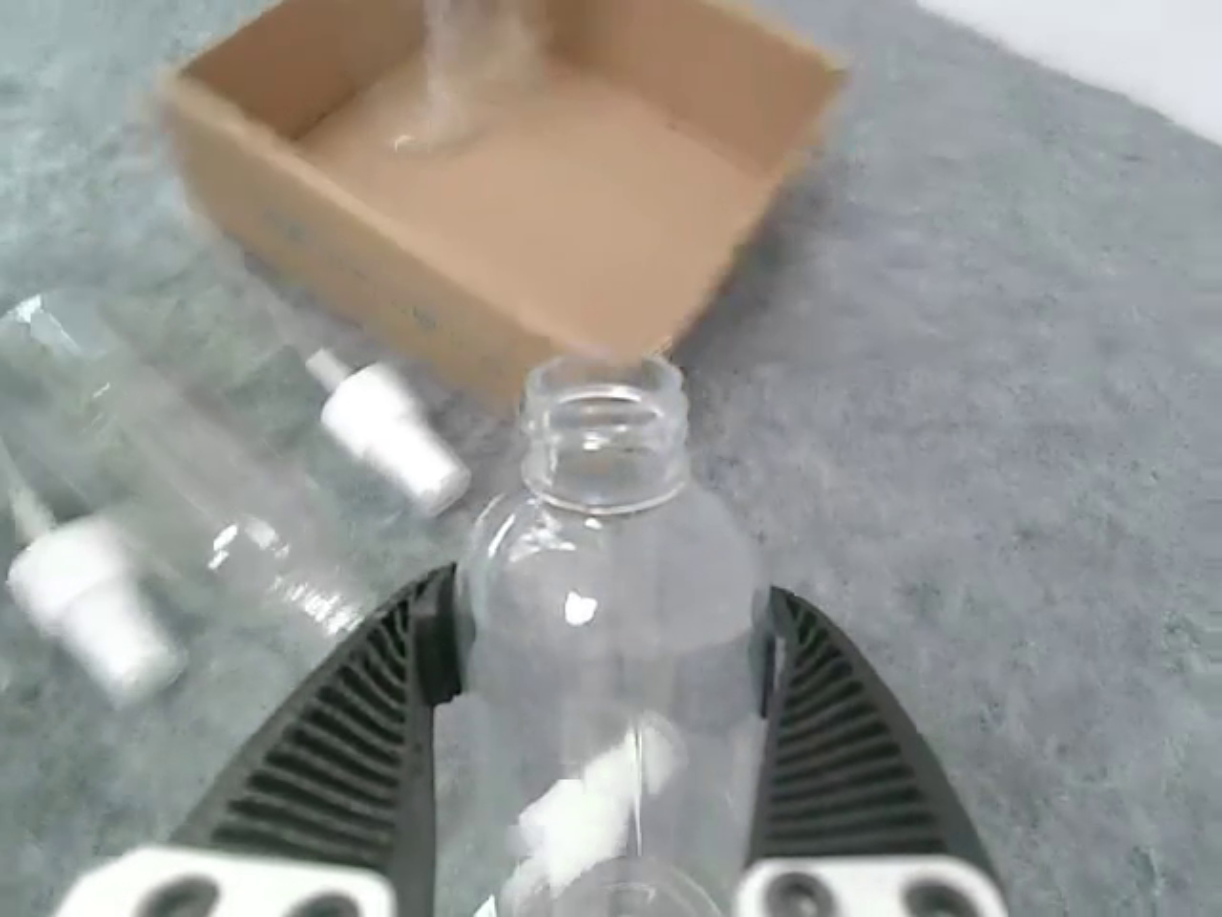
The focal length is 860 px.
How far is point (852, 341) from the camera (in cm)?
29.2
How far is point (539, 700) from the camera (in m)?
0.123
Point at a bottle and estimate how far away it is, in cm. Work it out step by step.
Position in the image: (613, 631)
Edge pixels: (461, 637), (766, 637)
Apparent span = 766 − 461 = 305 px
True span ≈ 4.4 cm
Distance = focal length × true span ÷ apparent span = 860 × 4.4 ÷ 305 = 12.4 cm
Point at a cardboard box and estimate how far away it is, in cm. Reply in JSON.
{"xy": [579, 230], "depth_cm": 29.5}
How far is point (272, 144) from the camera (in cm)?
22.9
